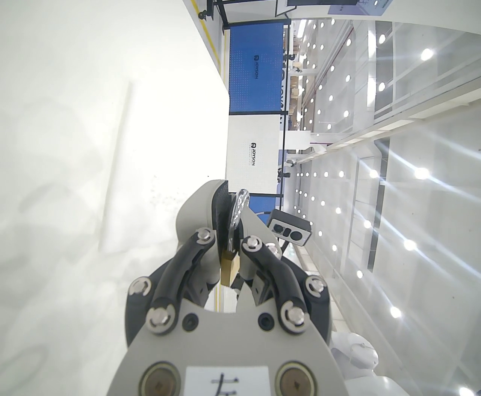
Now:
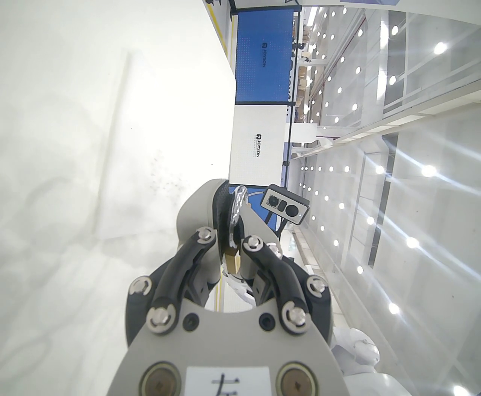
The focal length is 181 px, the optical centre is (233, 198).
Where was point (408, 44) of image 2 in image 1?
[395, 51]
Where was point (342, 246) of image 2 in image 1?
[340, 251]
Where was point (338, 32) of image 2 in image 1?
[327, 42]
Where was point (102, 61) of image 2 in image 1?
[107, 93]
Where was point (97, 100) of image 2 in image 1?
[103, 127]
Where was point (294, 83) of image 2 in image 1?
[286, 92]
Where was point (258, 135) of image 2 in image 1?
[253, 144]
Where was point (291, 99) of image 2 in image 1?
[284, 108]
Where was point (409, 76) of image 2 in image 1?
[397, 82]
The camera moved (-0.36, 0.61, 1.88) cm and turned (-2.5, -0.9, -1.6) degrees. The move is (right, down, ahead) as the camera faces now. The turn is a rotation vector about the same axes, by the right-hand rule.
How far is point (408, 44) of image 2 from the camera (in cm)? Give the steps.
In image 1: (395, 51)
Lens distortion: too large to triangulate
Estimated depth ≈ 417.3 cm
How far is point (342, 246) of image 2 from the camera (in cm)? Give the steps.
In image 1: (340, 251)
Lens distortion: small
Without the rotation = (340, 251) rotated by (2.5, 0.9, 1.6) degrees = (341, 246)
Shift in x = 341 - 342 = -1 px, too small to triangulate
Estimated depth ≈ 650.7 cm
